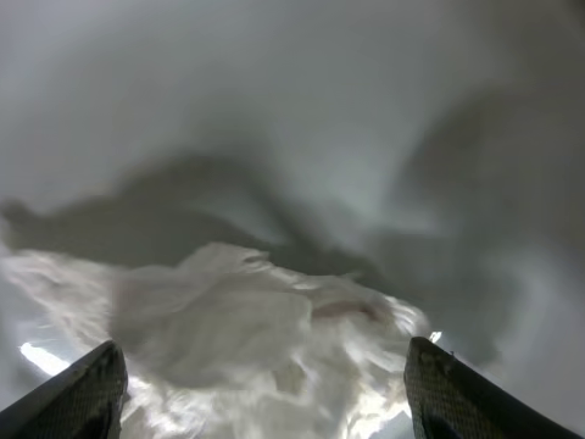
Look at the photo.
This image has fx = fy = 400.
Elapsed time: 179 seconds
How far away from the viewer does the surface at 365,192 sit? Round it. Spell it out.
twelve centimetres

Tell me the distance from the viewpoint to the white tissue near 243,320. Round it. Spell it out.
eleven centimetres

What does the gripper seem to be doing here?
It seems to be picking up or holding a crumpled, whitish piece of thin material.

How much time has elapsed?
179 seconds

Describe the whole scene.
A crumpled, pale piece of thin material sits at the bottom of the view, with a dark gripper finger on either side. Behind it is a plain grey surface with soft, dark shadows. The image is quite blurry.

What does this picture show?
It shows a crumpled, whitish, thin material near two dark gripper fingers, in front of a blurry grey surface.

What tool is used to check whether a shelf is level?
A spirit level

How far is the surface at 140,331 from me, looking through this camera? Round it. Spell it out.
eleven centimetres

